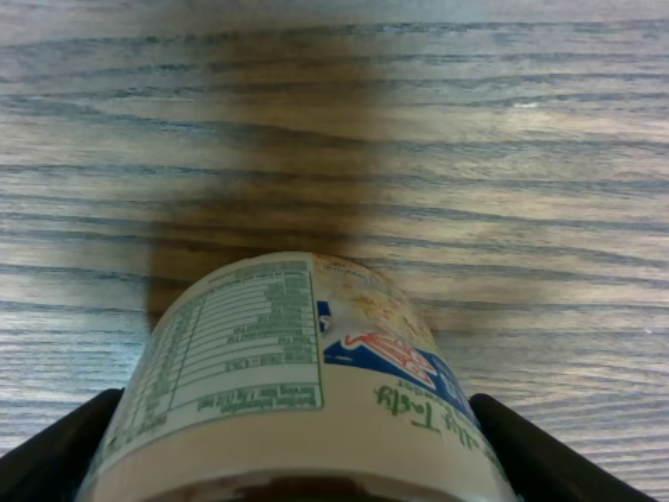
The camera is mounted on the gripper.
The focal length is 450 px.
How far from the camera would you say the point at (612, 402) is? (Unit: inches) No need to be exact. Answer: 5 inches
How far from the camera would you say the point at (290, 92) is? (Unit: inches) No need to be exact. Answer: 3 inches
How far from the camera would you say the point at (559, 91) is? (Unit: inches) No need to be exact. Answer: 4 inches
How far from the camera would you say the point at (648, 59) is? (Unit: inches) No need to be exact. Answer: 4 inches
How far from the camera would you say the point at (556, 223) is? (Unit: inches) No need to be exact. Answer: 4 inches
How far from the camera would you say the point at (421, 296) is? (Unit: inches) No need to be exact. Answer: 4 inches
In this photo, does the point at (460, 439) lie less than 2 inches from the point the shot was taken from? Answer yes or no. Answer: No
Measure how far the point at (559, 91) and the point at (556, 223) are from each other. (Unit: inches) No need to be exact. Answer: 1 inch
